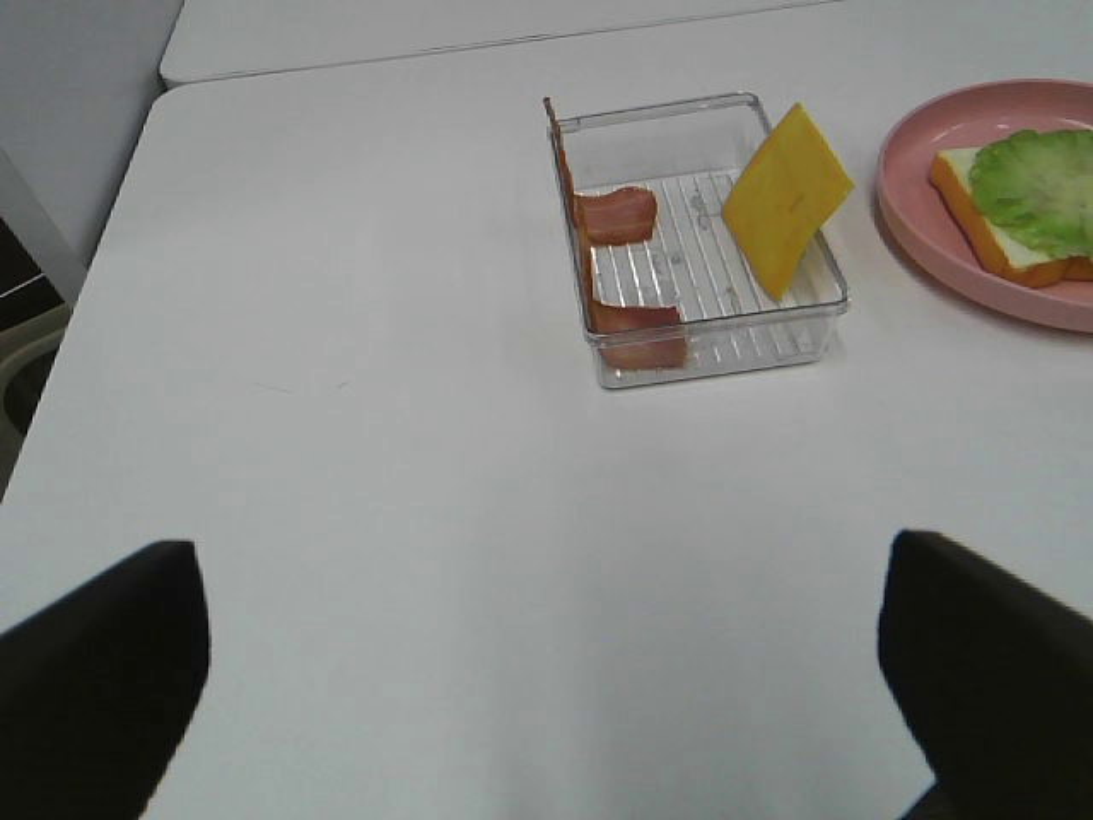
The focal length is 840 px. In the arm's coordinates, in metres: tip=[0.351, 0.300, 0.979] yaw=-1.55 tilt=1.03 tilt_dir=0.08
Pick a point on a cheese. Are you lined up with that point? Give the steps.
Cheese: pixel (786, 195)
Spot straight below the gripper: below the image
Gap right in the image ≈ 0.122 m
Gap up in the image ≈ 0.319 m
Image right, in the arm's axes = (cos(yaw), sin(yaw)) = (cos(-1.55), sin(-1.55)) = (0.021, -1.000)
Image up, in the arm's axes = (-sin(yaw), cos(yaw)) = (1.000, 0.021)
Move = gap right · image right + gap up · image up = 0.122 · (0.021, -1.000) + 0.319 · (1.000, 0.021) = (0.322, -0.115) m
Target = tip + move = (0.351, 0.300) + (0.322, -0.115) = (0.673, 0.185) m
Distance to move = √(0.322² + (-0.115)²) = 0.342 m
Lined up (within 0.02 m)? 0.342 ≥ 0.02, so no
